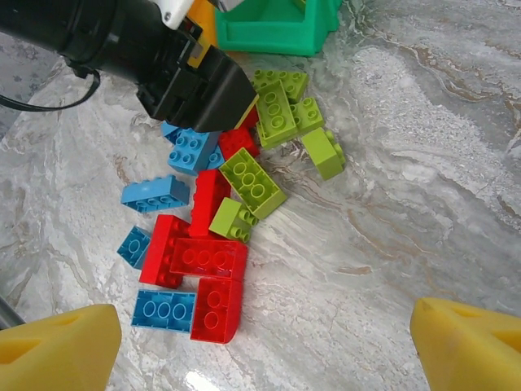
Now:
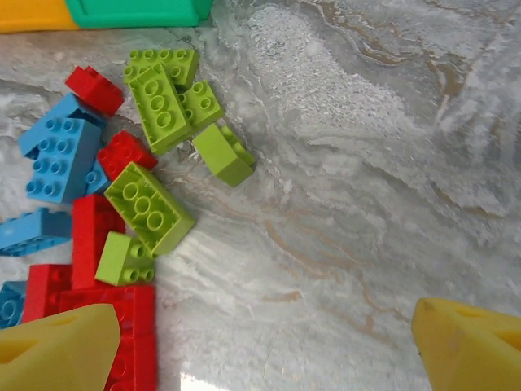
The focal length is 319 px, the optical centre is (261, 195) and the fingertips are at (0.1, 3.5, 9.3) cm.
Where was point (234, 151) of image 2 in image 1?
[334, 149]
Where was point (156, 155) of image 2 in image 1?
[264, 149]
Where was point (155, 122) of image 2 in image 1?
[270, 123]
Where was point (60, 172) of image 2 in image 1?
[196, 147]
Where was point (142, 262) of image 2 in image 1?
[244, 225]
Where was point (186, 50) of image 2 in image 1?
[301, 73]
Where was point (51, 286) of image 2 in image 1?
[171, 232]
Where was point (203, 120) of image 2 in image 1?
[308, 127]
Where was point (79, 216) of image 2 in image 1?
[201, 183]
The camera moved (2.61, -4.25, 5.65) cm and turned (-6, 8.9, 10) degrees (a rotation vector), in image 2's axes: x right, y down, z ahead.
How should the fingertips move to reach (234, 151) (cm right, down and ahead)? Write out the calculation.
In image 1: (334, 149)
Lens distortion: small
Corrected for the turn = (334, 149) rotated by (6, -8.9, -10) degrees = (273, 108)
Disparity in y = 108 - 151 = -43 px
Pixels from centre = 108 - 195 = -87 px
Depth = (focal length * move down - pixels from centre * move ahead) / disparity = (319 * (-4.25) - (-87) * 5.65) / (-43) = (-1355.75 - (-491.55)) / (-43) = -864.2 / (-43) = 20.1 cm
Right of the camera = (x - centre x) * depth / focal length = (234 - 261) * 20.1 / 319 = -1.7 cm
Down from the camera = (y - centre y) * depth / focal length = (151 - 195) * 20.1 / 319 = -2.8 cm
Offset = (right, down, depth) - fingertips = (-1.7, -2.8, 20.1) - (0.1, 3.5, 9.3) = (-1.8, -6.3, 10.8) cm
Would the fingertips close on that exact spot? no
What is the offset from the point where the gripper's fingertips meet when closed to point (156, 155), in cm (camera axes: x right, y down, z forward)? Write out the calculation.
In image 1: (264, 149)
Lens distortion: small
Corrected for the turn = (264, 149) rotated by (6, -8.9, -10) degrees = (203, 118)
Disparity in x = 203 - 156 = 47 px
Pixels from centre = 203 - 261 = -58 px
Depth = (focal length * move right - pixels from centre * move ahead) / disparity = (319 * 2.61 - (-58) * 5.65) / 47 = (832.59 - (-327.7)) / 47 = 1160.29 / 47 = 24.7 cm
Right of the camera = (x - centre x) * depth / focal length = (156 - 261) * 24.7 / 319 = -8.1 cm
Down from the camera = (y - centre y) * depth / focal length = (155 - 195) * 24.7 / 319 = -3.1 cm
Offset = (right, down, depth) - fingertips = (-8.1, -3.1, 24.7) - (0.1, 3.5, 9.3) = (-8.2, -6.6, 15.4) cm
Would the fingertips close on that exact spot? no
